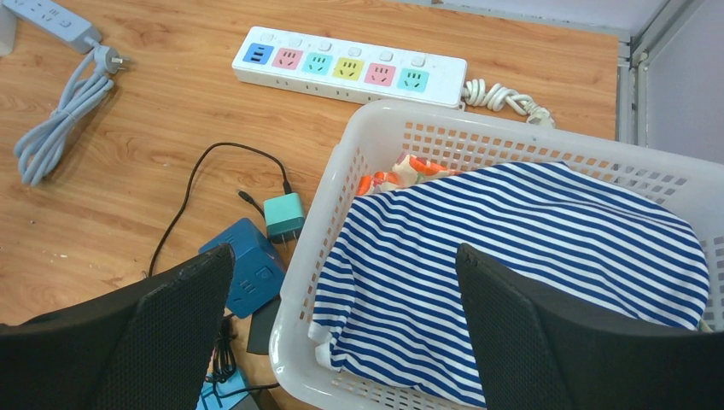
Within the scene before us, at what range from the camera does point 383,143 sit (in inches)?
14.43

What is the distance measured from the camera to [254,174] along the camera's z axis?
44.7cm

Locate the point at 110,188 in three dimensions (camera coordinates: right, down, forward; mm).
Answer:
(-308, -18, 452)

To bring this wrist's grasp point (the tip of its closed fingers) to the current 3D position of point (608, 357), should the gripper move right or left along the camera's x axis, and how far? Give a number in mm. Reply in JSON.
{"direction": "right", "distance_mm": 46}

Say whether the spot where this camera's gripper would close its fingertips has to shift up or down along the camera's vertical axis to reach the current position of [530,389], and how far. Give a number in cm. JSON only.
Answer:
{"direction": "down", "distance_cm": 2.4}

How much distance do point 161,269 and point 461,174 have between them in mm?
336

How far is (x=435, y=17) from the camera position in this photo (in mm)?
538

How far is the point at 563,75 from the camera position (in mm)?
481

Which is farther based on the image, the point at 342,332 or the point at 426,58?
the point at 426,58

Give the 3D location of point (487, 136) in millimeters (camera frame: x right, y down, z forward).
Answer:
(119, -61, 338)

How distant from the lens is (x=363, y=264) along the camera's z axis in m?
0.331

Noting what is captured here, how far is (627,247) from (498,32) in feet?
1.148

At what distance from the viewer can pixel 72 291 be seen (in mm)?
400

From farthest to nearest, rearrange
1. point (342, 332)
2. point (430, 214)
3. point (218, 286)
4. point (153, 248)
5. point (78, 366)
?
point (153, 248)
point (430, 214)
point (342, 332)
point (218, 286)
point (78, 366)

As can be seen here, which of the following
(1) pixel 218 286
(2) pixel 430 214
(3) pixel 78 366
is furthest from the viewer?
(2) pixel 430 214

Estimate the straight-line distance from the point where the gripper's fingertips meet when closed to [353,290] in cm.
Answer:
17.3

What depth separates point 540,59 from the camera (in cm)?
49.4

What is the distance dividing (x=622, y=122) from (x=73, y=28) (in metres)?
0.776

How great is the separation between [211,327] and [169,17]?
61.4 centimetres

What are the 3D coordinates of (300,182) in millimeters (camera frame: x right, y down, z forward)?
(-69, -24, 439)

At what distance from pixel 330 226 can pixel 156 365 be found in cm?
22.1

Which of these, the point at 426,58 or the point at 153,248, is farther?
the point at 426,58

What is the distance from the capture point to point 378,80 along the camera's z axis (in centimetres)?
45.7

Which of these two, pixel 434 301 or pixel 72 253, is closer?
pixel 434 301

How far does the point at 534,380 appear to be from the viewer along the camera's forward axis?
8.2 centimetres

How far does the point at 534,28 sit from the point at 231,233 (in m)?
0.493

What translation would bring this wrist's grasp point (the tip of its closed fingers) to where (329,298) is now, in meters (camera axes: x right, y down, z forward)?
(-0.018, 0.059, 0.152)
